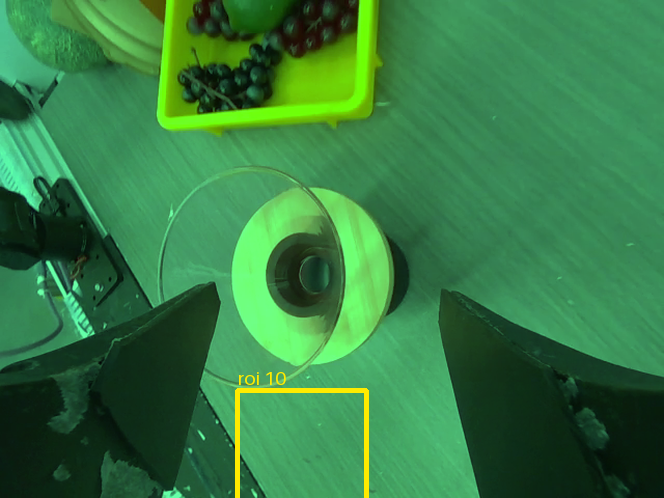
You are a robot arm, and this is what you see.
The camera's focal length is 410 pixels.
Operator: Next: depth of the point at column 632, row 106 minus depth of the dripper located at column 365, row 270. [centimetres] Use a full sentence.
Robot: The range offset of the point at column 632, row 106 beyond the dripper located at column 365, row 270 is 6.6 cm.
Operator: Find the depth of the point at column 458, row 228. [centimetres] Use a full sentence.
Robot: Relative to the camera, the point at column 458, row 228 sits at a depth of 37.7 cm.
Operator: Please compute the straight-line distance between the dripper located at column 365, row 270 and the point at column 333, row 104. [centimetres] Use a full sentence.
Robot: Going straight from the dripper located at column 365, row 270 to the point at column 333, row 104 covers 17.8 cm.
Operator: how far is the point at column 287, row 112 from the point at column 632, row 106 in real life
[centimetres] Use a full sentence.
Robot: Between the point at column 632, row 106 and the point at column 287, row 112, the distance is 29.1 cm.
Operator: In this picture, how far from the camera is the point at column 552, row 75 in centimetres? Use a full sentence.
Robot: In this image, the depth of the point at column 552, row 75 is roughly 35.1 cm.
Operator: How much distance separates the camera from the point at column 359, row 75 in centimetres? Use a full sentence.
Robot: In this image, the depth of the point at column 359, row 75 is roughly 35.6 cm.
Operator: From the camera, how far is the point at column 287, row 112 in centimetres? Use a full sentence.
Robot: The distance between the lens and the point at column 287, row 112 is 38.2 cm.
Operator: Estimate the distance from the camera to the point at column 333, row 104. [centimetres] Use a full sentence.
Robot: The point at column 333, row 104 sits 36.4 cm from the camera.
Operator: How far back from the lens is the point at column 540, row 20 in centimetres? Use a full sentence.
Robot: The estimated depth of the point at column 540, row 20 from the camera is 35.6 cm.
